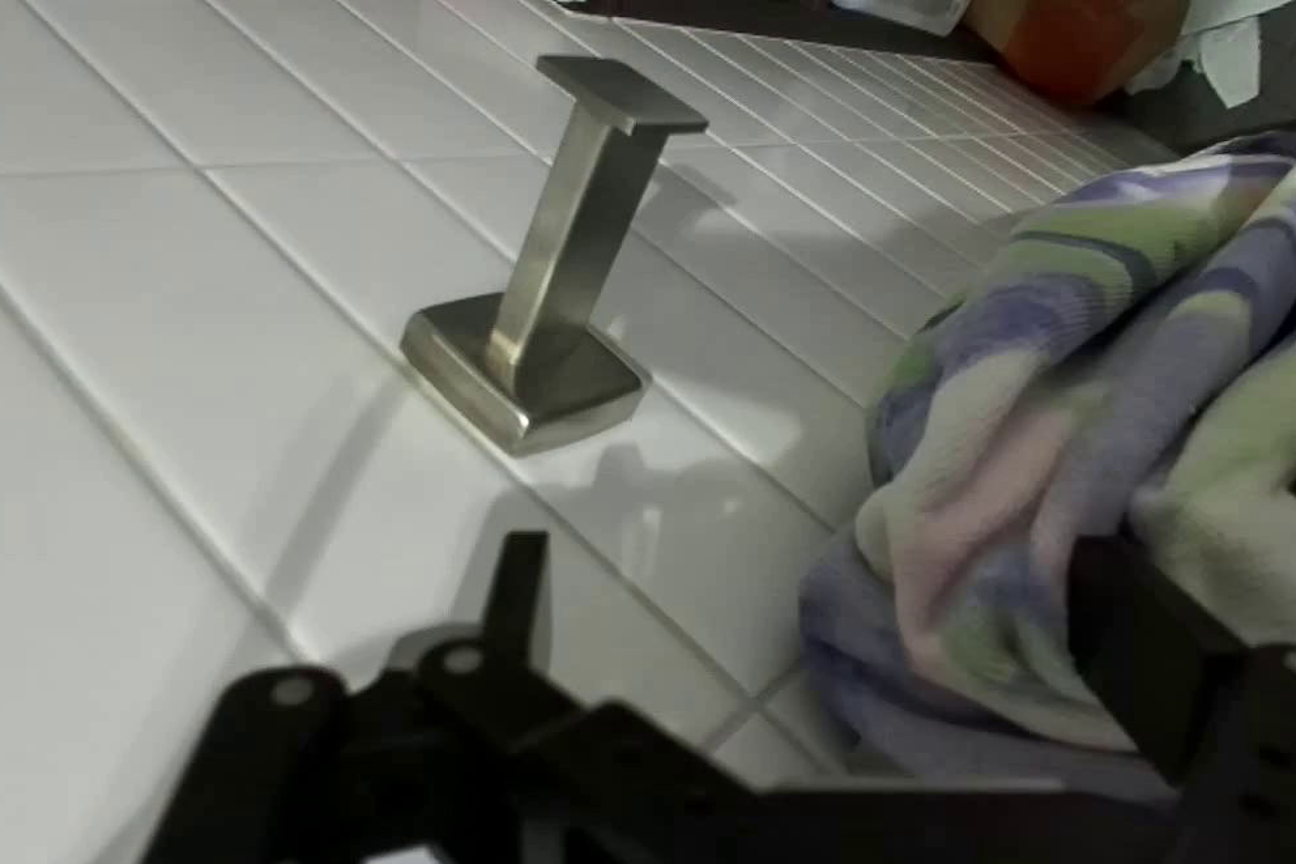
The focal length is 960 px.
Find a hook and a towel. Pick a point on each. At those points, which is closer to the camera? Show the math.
Hook: pixel (578, 250), depth ≈ 23.7 cm
Towel: pixel (1011, 484), depth ≈ 18.1 cm
Compare the depths: 18.1 < 23.7
Closer to the camera: towel
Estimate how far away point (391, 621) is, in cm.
19.6
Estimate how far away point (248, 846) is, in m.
0.08
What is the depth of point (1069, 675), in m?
0.16
